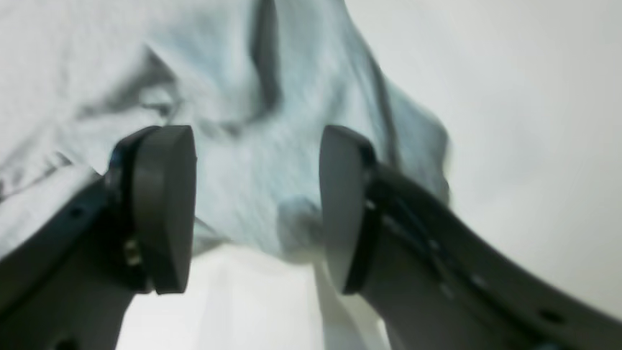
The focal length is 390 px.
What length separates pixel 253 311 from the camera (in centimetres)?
19.7

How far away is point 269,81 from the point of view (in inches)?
8.40

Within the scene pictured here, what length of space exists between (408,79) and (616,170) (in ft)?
0.290

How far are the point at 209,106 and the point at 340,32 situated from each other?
80mm

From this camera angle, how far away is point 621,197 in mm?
151

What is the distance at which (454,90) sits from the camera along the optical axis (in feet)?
0.602

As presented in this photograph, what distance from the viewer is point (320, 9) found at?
0.215 metres

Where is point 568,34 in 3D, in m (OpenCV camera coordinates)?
(0.105, -0.058, 0.171)

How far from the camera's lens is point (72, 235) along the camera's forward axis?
7.0cm

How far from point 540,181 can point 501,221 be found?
21mm

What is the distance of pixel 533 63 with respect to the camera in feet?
0.568

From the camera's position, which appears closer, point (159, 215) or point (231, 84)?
point (159, 215)

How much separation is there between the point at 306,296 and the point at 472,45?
0.138m

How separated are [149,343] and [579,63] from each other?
0.249 meters

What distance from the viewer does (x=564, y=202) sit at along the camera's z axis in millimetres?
157

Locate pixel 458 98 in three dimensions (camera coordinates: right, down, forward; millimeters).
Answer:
(65, -34, 182)

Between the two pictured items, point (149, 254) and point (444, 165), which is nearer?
point (149, 254)

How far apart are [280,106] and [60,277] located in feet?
0.519

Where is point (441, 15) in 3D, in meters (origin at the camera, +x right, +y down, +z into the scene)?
(0.061, -0.076, 0.194)

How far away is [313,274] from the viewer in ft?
0.621
